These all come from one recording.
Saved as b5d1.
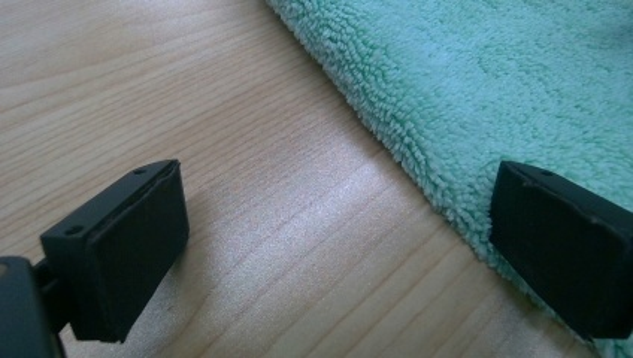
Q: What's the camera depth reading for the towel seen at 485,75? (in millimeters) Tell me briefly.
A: Close to 106 mm.
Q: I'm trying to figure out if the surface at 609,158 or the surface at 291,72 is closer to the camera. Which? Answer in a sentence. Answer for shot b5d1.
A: The surface at 609,158 is the nearer one.
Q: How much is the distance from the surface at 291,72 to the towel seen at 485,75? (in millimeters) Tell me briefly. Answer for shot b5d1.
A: 67 mm or so.
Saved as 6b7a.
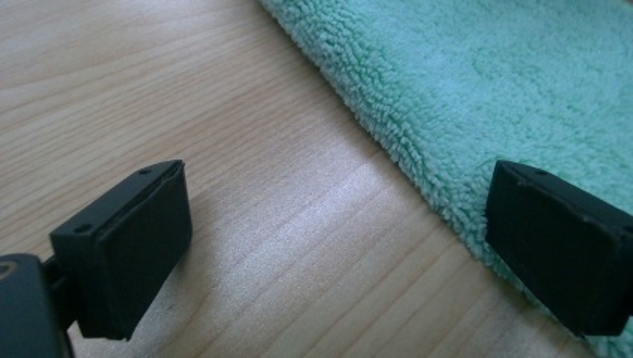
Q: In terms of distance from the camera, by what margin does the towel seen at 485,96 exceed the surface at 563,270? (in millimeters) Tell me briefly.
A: Looks like 41 mm.
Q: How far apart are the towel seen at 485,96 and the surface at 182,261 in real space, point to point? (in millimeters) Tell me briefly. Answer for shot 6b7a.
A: roughly 110 mm
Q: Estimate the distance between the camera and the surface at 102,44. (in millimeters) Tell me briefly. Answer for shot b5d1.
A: Estimated at 126 mm.
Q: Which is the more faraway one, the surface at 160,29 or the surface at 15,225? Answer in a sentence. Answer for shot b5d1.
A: The surface at 160,29, it's more distant.
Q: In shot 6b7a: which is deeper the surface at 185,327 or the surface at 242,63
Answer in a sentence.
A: I think the surface at 242,63.
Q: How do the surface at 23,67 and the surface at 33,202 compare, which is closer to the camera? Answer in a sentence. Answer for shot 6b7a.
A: The surface at 33,202 is nearer the lens.
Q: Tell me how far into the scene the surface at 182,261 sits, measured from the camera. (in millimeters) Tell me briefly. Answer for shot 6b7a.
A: Approximately 94 mm.
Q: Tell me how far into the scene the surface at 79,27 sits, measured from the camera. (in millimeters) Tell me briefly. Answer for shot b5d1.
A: Looks like 129 mm.
